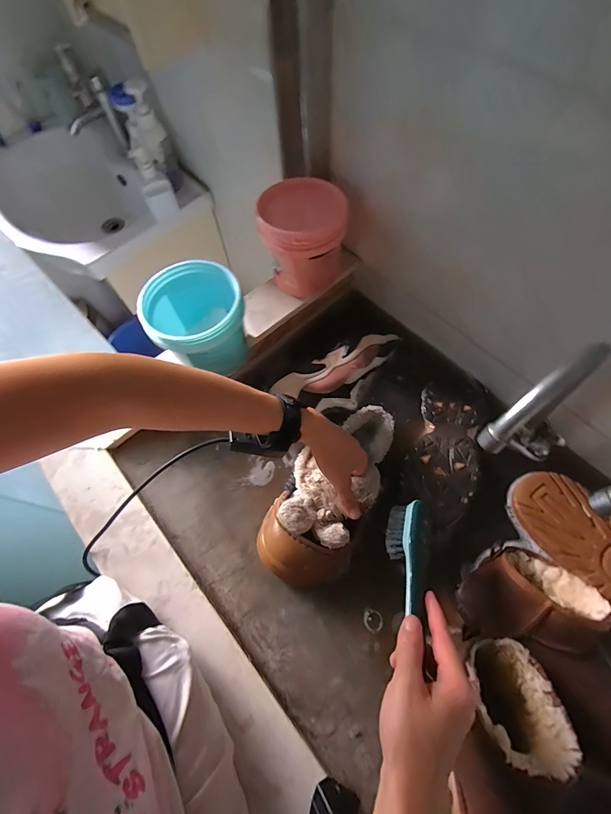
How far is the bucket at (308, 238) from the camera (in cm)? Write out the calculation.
Edges: (302, 177), (302, 300)
Actual size ~ 18.2 cm
Size in the image = 300 - 177 = 123 px
Focal length ~ 370 px
Depth = focal length * actual size / size in the image = 370 * 18.2 / 123 = 54.7 cm
